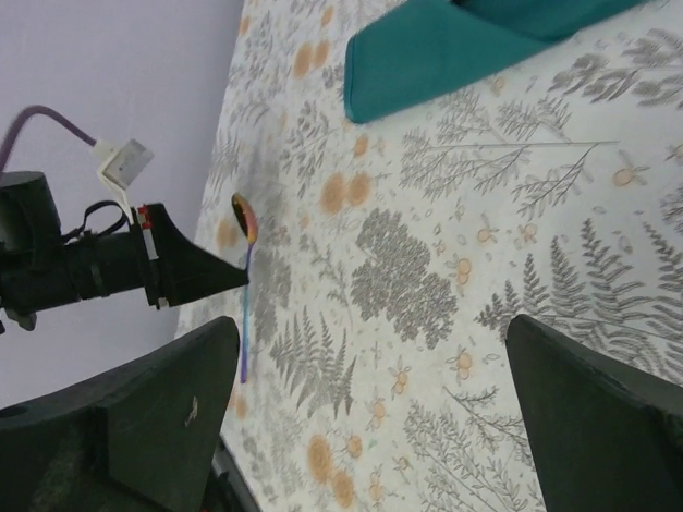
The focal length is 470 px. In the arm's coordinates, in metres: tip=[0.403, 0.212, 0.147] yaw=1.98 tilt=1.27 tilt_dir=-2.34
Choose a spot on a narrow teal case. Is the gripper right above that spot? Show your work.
Narrow teal case: pixel (431, 55)
Going straight down, the gripper lands at: (593, 338)
Offset right in the image ≈ -0.080 m
Offset up in the image ≈ 0.194 m
Image right, in the arm's axes = (cos(yaw), sin(yaw)) = (cos(1.98), sin(1.98)) = (-0.398, 0.917)
Image up, in the arm's axes = (-sin(yaw), cos(yaw)) = (-0.917, -0.398)
Move = offset right · image right + offset up · image up = -0.080 · (-0.398, 0.917) + 0.194 · (-0.917, -0.398) = (-0.146, -0.151) m
Target = tip + move = (0.403, 0.212) + (-0.146, -0.151) = (0.257, 0.061) m
Distance to move = √((-0.146)² + (-0.151)²) = 0.210 m
Lined up (within 0.02 m)? 0.210 ≥ 0.02, so no
